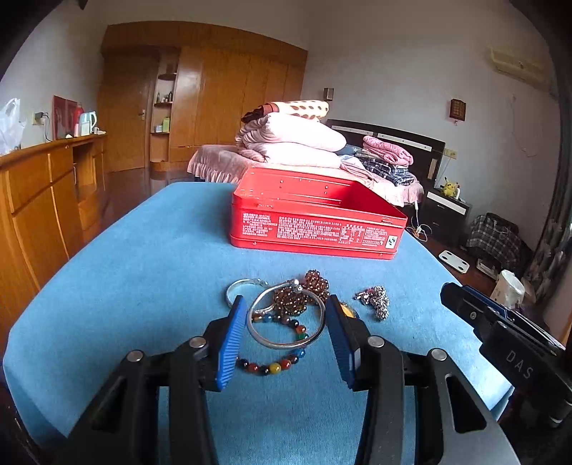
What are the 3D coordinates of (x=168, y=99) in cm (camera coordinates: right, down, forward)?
(-178.8, -218.0, 244.5)

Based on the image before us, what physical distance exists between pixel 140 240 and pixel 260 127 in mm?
1171

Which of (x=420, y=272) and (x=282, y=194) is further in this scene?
(x=282, y=194)

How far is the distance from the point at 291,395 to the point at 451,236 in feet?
7.471

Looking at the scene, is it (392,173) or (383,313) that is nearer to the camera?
(383,313)

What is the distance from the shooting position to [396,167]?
5.331 feet

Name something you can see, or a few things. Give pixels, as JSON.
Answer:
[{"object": "silver bangle", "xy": [286, 315]}]

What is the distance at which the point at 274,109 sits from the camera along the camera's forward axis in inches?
43.18

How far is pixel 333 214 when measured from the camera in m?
0.266

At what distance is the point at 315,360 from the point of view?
0.149 m

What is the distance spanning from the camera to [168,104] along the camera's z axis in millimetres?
2529

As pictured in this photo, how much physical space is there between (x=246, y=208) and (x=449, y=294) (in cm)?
22.6

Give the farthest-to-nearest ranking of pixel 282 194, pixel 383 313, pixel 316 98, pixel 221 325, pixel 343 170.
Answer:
1. pixel 316 98
2. pixel 343 170
3. pixel 282 194
4. pixel 383 313
5. pixel 221 325

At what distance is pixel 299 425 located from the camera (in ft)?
0.335

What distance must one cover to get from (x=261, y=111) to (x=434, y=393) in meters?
1.366

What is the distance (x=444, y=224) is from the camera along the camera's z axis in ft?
5.748

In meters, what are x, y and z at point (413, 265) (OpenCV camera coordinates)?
(0.199, 0.033, 0.303)

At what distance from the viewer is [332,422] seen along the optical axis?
10.4 cm
